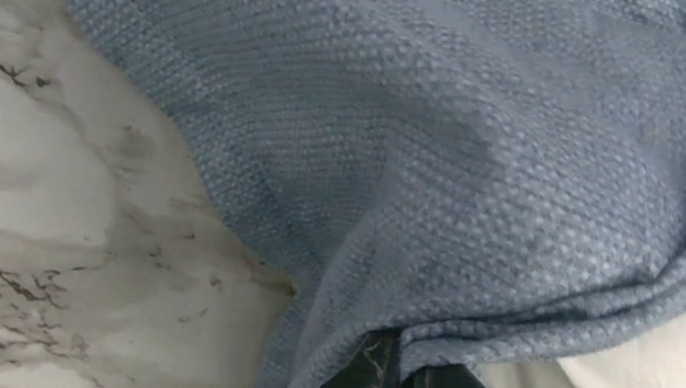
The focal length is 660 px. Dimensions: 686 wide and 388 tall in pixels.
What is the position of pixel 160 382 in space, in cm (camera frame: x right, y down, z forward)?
(-7.5, 8.0, 28.4)

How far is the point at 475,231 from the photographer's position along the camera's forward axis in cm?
12.2

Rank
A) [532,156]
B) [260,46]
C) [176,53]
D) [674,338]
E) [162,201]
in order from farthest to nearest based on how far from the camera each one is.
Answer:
[162,201], [176,53], [260,46], [674,338], [532,156]

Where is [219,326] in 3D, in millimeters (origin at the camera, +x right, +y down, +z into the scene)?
(-51, 57, 286)

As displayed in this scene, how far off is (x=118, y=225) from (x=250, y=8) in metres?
0.118

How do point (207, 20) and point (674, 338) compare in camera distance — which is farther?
point (207, 20)

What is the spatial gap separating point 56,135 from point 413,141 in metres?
0.142

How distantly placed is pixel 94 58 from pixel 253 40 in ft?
0.264

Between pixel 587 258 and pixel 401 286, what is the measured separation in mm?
37

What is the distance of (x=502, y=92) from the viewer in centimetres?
13.4

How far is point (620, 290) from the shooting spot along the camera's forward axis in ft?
0.392

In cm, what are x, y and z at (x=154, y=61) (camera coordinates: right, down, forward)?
(-5.4, -3.9, 20.6)

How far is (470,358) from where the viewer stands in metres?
0.111

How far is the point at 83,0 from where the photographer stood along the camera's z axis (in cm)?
20.5

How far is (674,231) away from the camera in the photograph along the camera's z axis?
4.95 inches

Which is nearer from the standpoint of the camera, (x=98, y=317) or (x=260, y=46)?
(x=260, y=46)

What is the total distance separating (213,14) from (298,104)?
3.2 cm

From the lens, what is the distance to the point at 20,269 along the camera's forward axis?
0.244 m

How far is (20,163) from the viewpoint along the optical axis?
0.761 ft

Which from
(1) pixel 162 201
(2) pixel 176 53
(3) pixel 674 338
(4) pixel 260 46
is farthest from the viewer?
(1) pixel 162 201

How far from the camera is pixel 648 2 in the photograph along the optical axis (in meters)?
0.191

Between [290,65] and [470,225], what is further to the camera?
[290,65]
